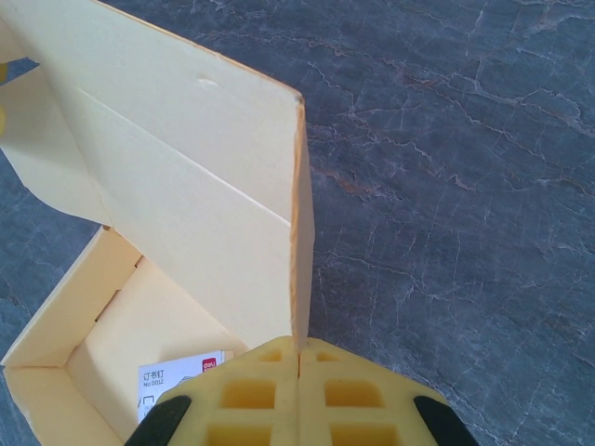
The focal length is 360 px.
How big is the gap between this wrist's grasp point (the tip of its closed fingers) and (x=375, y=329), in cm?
12.1

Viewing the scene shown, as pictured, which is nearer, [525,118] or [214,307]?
[214,307]

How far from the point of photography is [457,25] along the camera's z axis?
24.9cm

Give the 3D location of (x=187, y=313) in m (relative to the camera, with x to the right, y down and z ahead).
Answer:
(-0.072, 0.059, 0.230)

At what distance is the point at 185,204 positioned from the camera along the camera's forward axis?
133 millimetres

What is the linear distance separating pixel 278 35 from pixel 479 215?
0.668 ft

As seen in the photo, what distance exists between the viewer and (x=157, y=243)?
0.599 ft

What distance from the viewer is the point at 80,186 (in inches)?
7.72

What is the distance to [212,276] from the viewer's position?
0.16m

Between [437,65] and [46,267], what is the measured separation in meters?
0.32

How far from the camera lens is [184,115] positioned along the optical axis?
0.327 feet

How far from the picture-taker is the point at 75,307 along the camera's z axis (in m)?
0.23

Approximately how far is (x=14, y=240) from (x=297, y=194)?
31.2 centimetres

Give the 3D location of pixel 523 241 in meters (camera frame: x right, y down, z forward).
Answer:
(0.123, 0.012, 0.198)

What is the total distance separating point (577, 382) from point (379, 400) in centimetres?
16.5

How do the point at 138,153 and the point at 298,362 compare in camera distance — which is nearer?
the point at 298,362

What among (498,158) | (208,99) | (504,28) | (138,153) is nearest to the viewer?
(208,99)

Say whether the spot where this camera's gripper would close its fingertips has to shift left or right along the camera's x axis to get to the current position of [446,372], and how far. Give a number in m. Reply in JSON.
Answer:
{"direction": "right", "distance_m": 0.076}

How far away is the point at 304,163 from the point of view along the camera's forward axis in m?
0.08

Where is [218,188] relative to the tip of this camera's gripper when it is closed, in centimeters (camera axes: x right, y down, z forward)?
(-2.5, -4.5, 1.6)

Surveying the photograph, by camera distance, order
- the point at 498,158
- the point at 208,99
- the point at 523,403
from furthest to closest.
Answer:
1. the point at 498,158
2. the point at 523,403
3. the point at 208,99

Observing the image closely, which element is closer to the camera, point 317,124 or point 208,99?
point 208,99

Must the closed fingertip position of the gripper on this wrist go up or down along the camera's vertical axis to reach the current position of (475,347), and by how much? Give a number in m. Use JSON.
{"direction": "down", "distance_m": 0.032}

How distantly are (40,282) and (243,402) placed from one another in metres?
0.27

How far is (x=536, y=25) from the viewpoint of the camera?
23.5cm

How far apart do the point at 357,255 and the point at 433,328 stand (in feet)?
0.19

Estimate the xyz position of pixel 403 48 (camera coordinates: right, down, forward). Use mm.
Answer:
(72, -121, 254)
